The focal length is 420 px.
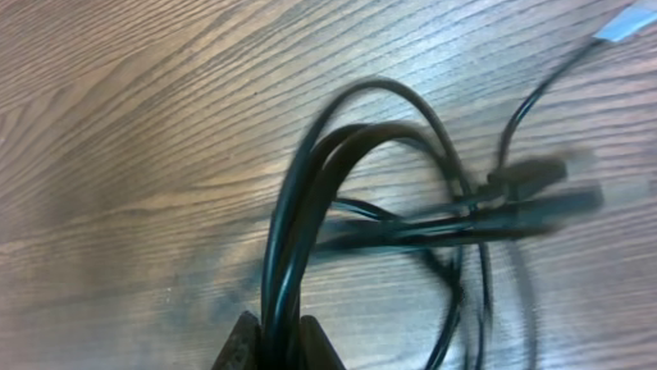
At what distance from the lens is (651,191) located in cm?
25.9

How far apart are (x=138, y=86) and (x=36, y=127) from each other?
0.426 feet

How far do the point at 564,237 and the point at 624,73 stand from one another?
0.102 meters

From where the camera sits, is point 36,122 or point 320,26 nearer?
point 320,26

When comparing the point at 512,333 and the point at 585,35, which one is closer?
the point at 585,35

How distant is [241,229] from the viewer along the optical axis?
1.097 ft

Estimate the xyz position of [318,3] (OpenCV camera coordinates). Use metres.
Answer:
(-0.008, -0.128, 0.291)

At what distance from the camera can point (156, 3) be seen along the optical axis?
32.3cm

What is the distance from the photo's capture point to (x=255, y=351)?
7.3cm

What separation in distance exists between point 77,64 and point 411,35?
0.949ft

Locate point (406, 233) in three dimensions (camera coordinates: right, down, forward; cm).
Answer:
(5.4, 3.4, 29.9)

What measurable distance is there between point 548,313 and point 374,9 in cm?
23.1

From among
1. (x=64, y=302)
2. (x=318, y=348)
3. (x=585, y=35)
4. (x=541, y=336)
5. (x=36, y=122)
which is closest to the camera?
(x=318, y=348)

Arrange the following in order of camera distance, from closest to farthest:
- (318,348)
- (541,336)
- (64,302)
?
(318,348)
(541,336)
(64,302)

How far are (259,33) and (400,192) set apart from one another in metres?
0.156

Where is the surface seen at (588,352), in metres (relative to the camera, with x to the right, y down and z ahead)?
(0.167, 0.108, 0.282)

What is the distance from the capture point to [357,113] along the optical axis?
0.296 meters

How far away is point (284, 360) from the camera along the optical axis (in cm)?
7.7

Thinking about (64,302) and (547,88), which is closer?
(547,88)

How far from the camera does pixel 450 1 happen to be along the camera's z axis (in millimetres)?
270

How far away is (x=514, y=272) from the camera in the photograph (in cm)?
28.5

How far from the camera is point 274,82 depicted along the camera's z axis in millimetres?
308

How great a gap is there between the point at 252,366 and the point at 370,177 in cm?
23.8
